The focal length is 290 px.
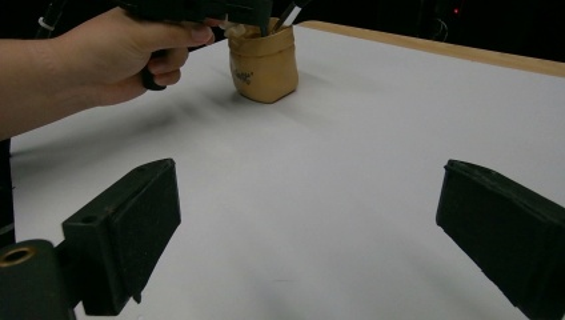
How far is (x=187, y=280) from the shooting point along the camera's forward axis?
0.594 ft

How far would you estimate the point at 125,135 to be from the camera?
1.066 ft

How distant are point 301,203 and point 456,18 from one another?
1914 millimetres

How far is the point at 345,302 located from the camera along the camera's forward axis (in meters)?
0.159

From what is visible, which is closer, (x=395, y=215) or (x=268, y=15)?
(x=395, y=215)

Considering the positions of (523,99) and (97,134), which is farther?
(97,134)

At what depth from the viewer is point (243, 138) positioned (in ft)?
0.962

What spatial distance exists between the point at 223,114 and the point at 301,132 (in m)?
0.104

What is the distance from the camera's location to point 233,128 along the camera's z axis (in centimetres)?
30.9

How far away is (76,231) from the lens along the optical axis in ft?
0.191

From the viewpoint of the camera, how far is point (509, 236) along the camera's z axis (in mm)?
71

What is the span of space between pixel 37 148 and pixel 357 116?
14.04 inches

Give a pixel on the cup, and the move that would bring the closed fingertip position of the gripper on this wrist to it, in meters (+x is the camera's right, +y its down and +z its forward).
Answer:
[264, 64], offset (-0.027, -0.109, 0.201)

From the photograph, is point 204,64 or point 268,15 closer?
point 268,15

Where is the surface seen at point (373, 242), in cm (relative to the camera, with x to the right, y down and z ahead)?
(5.9, 5.2, 18.4)

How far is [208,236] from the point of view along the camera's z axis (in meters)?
0.205

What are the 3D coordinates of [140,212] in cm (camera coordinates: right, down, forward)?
(-3.5, 1.3, 7.1)

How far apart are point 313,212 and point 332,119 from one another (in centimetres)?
12.4
